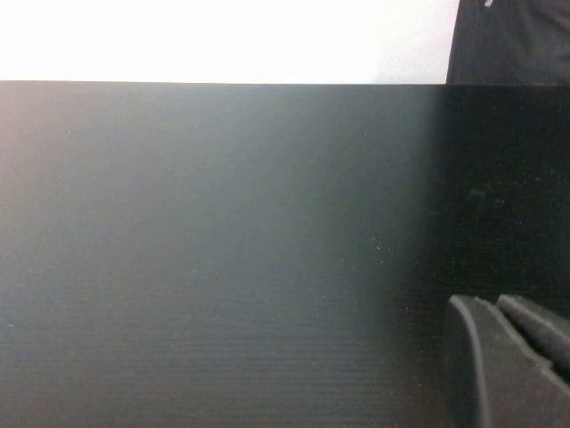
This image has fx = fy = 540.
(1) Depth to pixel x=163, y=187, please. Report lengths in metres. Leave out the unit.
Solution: 0.352
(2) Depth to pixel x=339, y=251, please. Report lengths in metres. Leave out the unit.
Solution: 0.302
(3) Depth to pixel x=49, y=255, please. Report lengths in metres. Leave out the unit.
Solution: 0.307
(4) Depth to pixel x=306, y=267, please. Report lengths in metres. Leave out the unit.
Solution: 0.294
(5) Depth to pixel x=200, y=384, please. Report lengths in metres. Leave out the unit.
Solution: 0.242
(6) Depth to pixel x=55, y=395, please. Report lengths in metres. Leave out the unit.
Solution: 0.240
